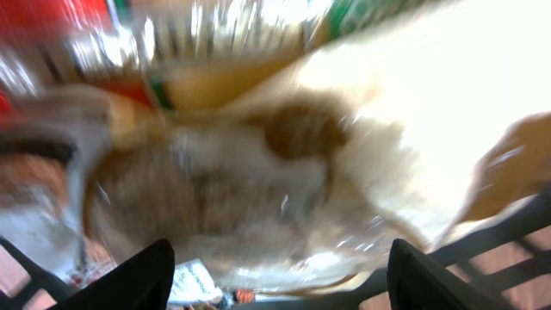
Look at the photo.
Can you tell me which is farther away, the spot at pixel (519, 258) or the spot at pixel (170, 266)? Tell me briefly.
Looks like the spot at pixel (519, 258).
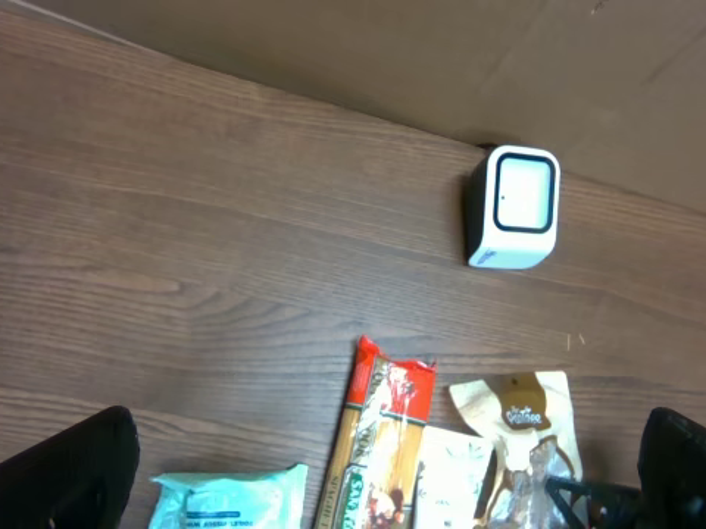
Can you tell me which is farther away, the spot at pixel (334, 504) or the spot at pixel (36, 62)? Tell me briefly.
Looks like the spot at pixel (36, 62).
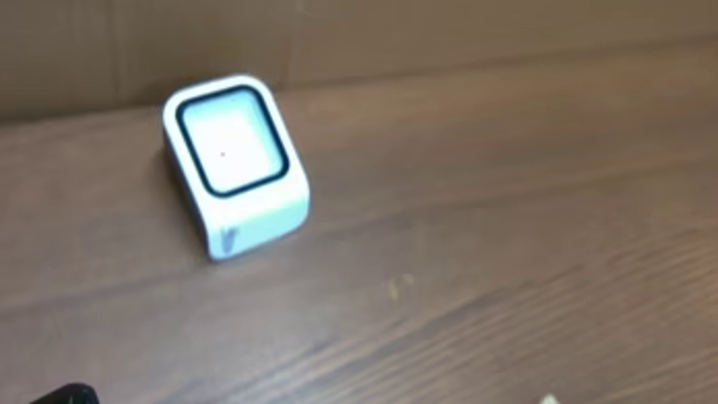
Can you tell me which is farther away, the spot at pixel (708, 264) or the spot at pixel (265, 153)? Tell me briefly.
Looks like the spot at pixel (708, 264).
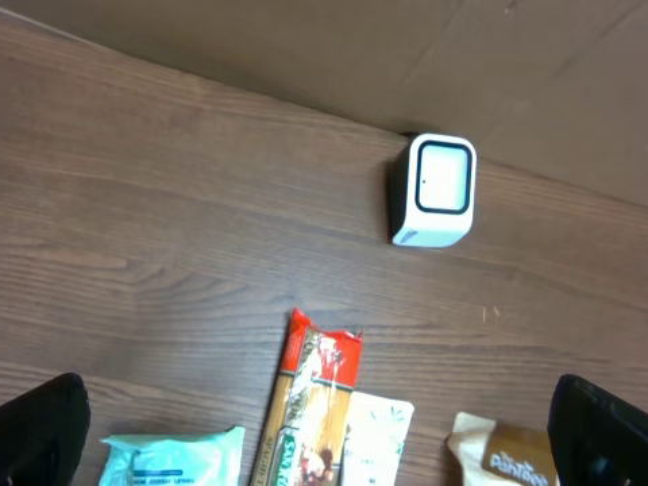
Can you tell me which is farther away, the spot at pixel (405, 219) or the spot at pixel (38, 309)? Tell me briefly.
Looks like the spot at pixel (405, 219).
